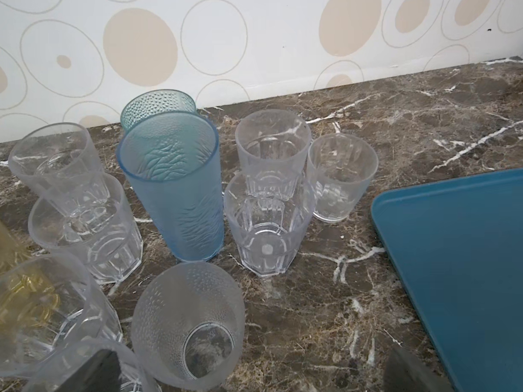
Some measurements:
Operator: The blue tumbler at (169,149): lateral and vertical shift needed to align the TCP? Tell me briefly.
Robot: Approximately 8.1 cm to the left and 0.2 cm up.
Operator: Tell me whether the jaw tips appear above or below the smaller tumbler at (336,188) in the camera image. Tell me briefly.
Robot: In the camera image, the jaw tips are below the smaller tumbler at (336,188).
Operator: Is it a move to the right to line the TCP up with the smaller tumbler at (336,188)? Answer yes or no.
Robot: Yes.
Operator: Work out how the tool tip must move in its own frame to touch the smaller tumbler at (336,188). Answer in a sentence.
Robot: Measured from the fingertips in the tool frame, the smaller tumbler at (336,188) lies 9.1 cm to the right, 3.6 cm down and 21.1 cm forward.
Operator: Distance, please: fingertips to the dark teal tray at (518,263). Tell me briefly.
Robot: My estimate: 35.9 cm.
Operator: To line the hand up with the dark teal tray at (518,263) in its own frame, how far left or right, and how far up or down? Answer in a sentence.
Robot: To center the dark teal tray at (518,263) on the tool axis, the gripper moves 28.9 cm to the right and 10.6 cm down.
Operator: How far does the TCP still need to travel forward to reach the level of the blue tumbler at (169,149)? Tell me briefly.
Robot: 21.8 cm more.
